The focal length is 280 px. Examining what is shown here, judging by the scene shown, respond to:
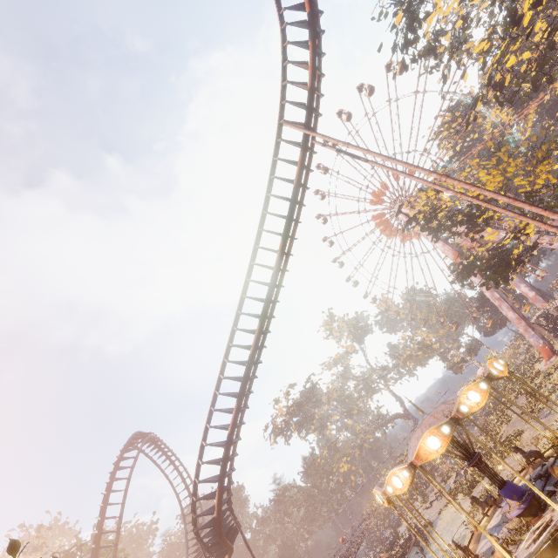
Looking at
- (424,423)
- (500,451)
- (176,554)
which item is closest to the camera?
(424,423)

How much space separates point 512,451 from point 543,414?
579 centimetres

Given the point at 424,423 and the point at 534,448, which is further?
the point at 534,448

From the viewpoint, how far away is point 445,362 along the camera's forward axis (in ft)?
247

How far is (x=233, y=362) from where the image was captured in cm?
1488

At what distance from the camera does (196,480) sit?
14.7 meters

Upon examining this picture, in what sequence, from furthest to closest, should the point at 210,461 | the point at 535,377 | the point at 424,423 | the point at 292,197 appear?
the point at 535,377 → the point at 210,461 → the point at 292,197 → the point at 424,423

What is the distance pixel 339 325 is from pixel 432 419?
62904 millimetres

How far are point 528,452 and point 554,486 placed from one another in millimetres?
3210

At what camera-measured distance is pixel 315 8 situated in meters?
13.1

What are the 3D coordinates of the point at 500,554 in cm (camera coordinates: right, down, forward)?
(677, 839, 851)

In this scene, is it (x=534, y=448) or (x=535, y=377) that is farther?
(x=535, y=377)

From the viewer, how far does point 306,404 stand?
50438mm

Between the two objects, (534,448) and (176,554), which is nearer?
(534,448)

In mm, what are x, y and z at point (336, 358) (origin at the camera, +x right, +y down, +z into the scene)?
(12665, 17692, 61875)

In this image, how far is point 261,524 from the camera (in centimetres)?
6569

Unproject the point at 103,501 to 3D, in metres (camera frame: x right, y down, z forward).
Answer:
(-15.37, 19.49, 24.41)

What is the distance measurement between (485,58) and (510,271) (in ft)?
57.3

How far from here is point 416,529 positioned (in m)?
27.8

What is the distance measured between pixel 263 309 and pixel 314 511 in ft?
281

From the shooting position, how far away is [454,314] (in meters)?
73.3

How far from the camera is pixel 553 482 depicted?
10.5 m

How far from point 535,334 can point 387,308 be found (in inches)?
969
